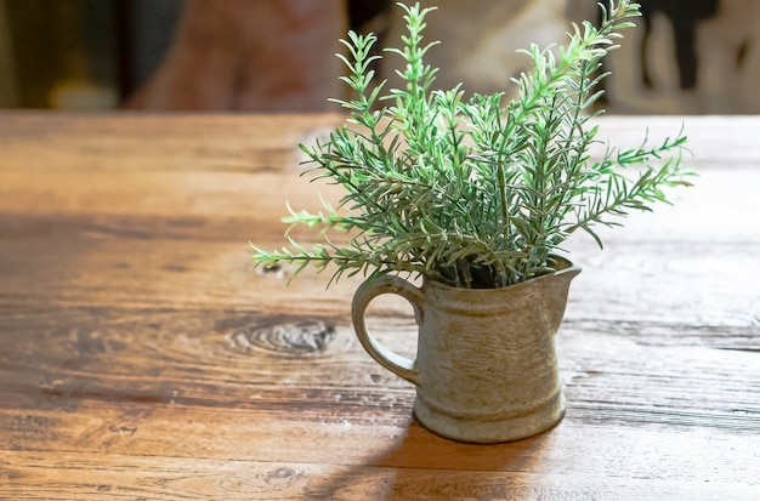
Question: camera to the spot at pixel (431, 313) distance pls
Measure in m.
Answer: 0.785 m

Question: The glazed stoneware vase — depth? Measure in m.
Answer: 0.780 m

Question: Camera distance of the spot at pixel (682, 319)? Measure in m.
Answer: 0.928 m

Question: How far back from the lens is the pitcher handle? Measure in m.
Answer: 0.803 m

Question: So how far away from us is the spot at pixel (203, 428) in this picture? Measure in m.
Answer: 0.838 m

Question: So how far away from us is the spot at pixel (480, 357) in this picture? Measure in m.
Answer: 0.780 m

